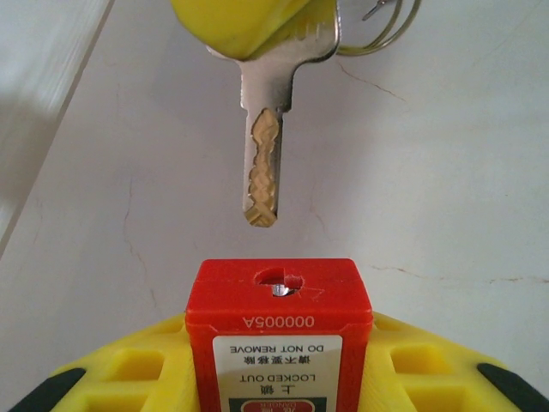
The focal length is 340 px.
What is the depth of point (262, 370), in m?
0.071
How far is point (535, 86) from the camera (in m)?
0.204
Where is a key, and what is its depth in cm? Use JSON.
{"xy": [307, 39], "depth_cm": 5.7}
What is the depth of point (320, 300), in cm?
6.9
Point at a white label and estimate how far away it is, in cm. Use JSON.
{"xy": [294, 368], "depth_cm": 7.1}
